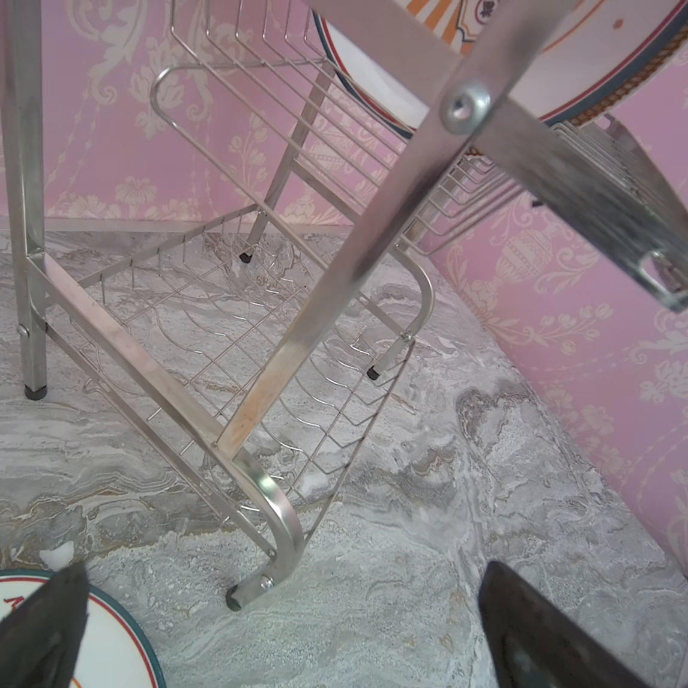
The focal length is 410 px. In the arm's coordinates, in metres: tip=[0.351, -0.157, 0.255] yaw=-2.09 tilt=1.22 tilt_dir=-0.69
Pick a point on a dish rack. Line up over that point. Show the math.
Dish rack: pixel (238, 336)
Going straight down, the gripper lands at: (125, 679)
Error right in the picture: about 0.058 m
Error up in the picture: about 0.306 m
Picture right, in the arm's axes = (cos(yaw), sin(yaw)) = (cos(-2.09), sin(-2.09)) = (-0.496, -0.868)
Picture up, in the arm's axes = (-sin(yaw), cos(yaw)) = (0.868, -0.496)
Move = error right * picture right + error up * picture up = 0.058 * (-0.496, -0.868) + 0.306 * (0.868, -0.496) = (0.237, -0.202) m
New position = tip + move = (0.351, -0.157) + (0.237, -0.202) = (0.588, -0.359) m
Length of the move = sqrt(0.237^2 + (-0.202)^2) = 0.311 m
Already lined up (within 0.02 m)? 0.311 >= 0.02, so no
